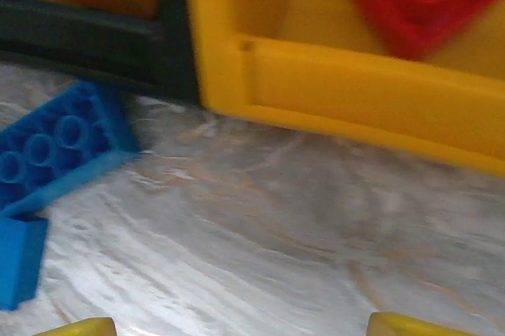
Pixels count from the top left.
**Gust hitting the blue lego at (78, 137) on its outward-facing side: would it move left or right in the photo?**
Right.

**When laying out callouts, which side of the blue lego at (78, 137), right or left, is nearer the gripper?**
Right.

